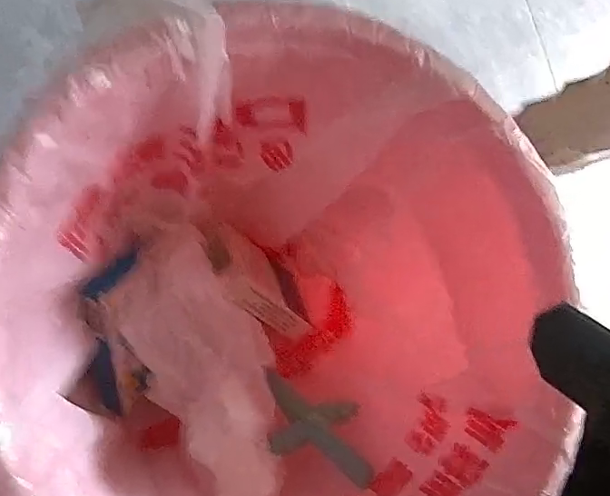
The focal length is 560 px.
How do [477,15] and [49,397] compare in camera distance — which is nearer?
[49,397]

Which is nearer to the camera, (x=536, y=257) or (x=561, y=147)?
(x=536, y=257)

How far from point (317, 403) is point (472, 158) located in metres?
0.190

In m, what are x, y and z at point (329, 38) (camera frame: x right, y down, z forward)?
(0.014, -0.085, 0.215)

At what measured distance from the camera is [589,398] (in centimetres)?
10.4

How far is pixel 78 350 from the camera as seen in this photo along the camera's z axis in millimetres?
261

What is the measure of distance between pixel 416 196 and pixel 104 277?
181 millimetres

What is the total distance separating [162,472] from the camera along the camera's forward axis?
309 millimetres

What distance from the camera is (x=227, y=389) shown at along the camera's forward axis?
0.317m

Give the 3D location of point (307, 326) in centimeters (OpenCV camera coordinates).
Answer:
(0.2, 5.9, 41.8)

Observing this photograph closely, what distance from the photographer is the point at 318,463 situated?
313 millimetres

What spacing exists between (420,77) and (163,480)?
25.7 cm

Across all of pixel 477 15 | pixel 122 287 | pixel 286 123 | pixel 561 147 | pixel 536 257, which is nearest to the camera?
pixel 536 257

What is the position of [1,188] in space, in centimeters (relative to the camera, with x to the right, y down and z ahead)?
(-9.1, -2.3, 15.5)

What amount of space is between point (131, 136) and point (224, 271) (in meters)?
0.158

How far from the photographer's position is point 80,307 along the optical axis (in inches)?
10.56

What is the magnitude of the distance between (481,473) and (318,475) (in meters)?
0.104

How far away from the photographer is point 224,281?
1.188 feet

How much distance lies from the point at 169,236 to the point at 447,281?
164 millimetres

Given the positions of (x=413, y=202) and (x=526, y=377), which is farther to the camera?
(x=413, y=202)

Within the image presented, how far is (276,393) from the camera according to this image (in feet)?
1.182

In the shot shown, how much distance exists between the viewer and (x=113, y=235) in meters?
0.295

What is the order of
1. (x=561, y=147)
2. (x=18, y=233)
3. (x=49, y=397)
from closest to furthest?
(x=18, y=233) < (x=49, y=397) < (x=561, y=147)
